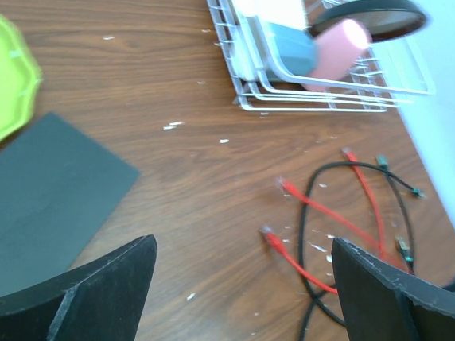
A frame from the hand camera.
The lateral move that lines the hand up with the green plate at pixel (20, 71) is 220mm left.
Along where the gripper points, the separation between its tips and the green plate at pixel (20, 71) is 203mm.
